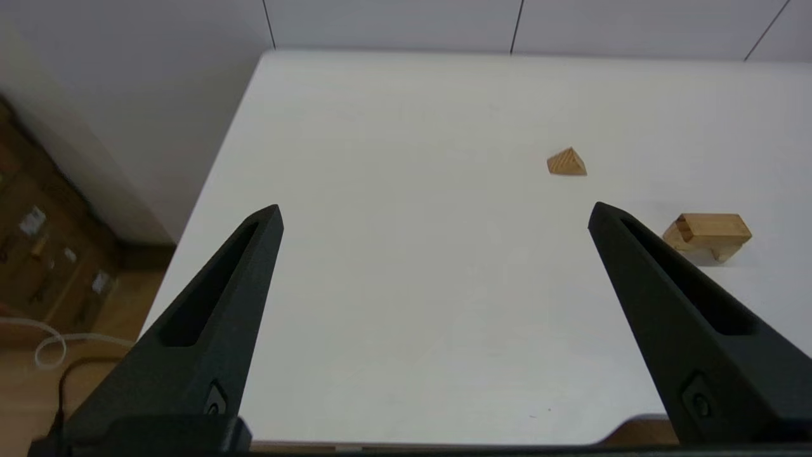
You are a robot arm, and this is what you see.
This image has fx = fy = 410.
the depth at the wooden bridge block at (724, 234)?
40.2 cm
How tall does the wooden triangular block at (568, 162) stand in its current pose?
1.9 cm
